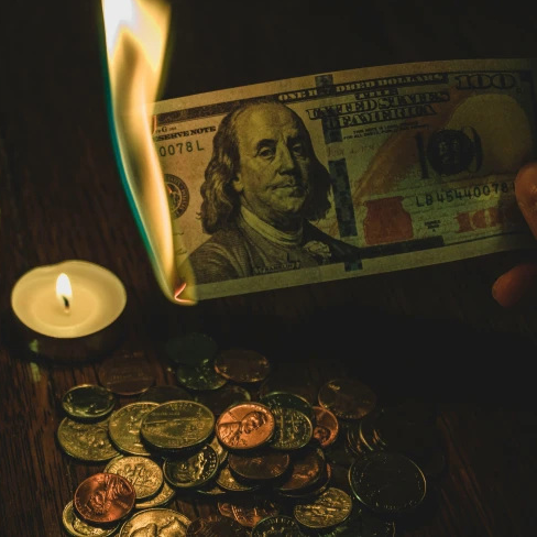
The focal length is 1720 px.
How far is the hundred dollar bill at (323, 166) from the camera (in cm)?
60.0
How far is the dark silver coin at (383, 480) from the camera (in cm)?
54.8
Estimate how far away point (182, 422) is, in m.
0.564
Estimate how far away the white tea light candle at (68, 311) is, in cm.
60.2
